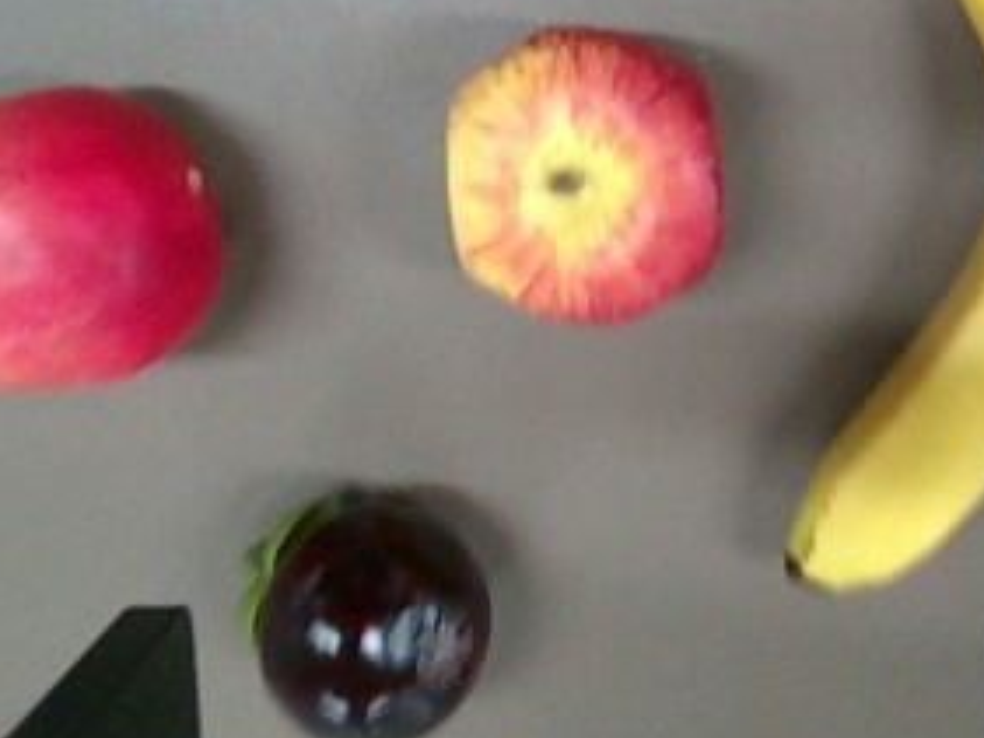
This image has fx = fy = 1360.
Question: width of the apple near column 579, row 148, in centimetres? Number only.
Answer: 6.0

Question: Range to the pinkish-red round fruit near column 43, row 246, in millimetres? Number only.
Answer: 300

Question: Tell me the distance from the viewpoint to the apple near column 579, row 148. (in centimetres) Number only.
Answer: 30.1

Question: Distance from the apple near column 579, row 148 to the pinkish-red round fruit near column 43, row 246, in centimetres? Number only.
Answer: 12.1

